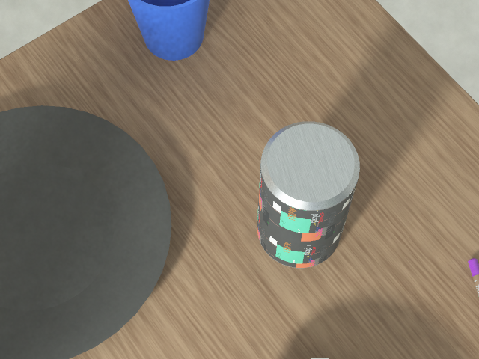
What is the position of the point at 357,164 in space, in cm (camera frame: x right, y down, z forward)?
(7.8, -1.0, 59.0)

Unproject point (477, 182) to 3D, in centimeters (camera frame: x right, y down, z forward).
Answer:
(19.2, 0.2, 71.7)

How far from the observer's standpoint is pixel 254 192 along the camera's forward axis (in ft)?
2.336

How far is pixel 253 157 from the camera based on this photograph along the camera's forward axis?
72.5 centimetres

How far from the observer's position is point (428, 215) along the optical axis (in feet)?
2.311

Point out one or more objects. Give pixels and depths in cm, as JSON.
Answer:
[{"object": "can", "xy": [305, 192], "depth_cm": 57.8}]

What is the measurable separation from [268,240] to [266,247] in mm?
18

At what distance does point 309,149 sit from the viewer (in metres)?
0.592

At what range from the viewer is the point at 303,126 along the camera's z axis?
599 mm

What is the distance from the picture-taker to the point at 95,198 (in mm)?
705

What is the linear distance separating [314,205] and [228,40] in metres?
0.247

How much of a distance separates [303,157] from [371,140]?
0.521ft

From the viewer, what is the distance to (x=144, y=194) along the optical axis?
696 mm

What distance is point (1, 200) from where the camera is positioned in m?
0.704

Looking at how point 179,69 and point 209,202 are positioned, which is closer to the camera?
point 209,202

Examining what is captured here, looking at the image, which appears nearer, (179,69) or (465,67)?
(179,69)

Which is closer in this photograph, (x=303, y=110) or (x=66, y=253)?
(x=66, y=253)

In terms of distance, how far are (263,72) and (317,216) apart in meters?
0.209
